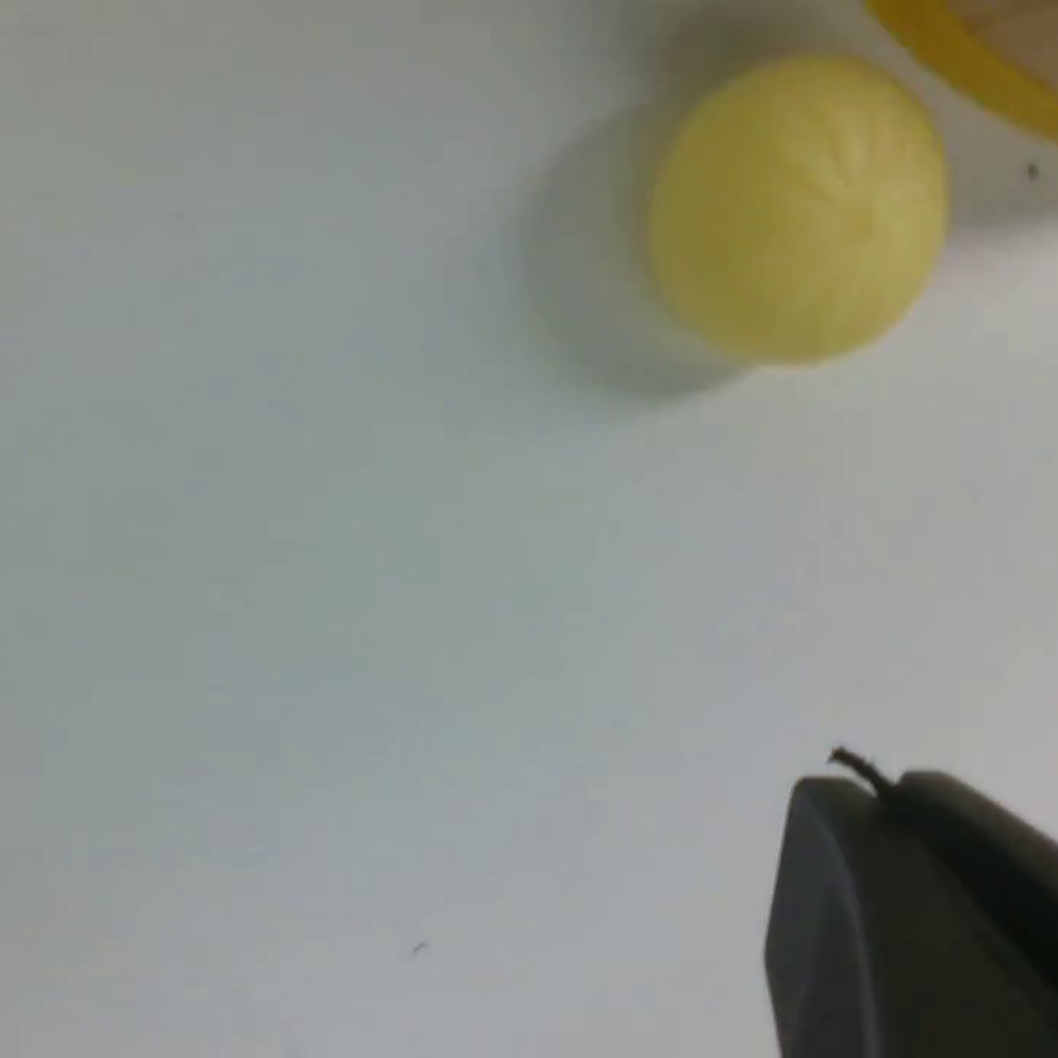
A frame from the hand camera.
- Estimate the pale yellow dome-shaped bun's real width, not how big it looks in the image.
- Roughly 0.05 m
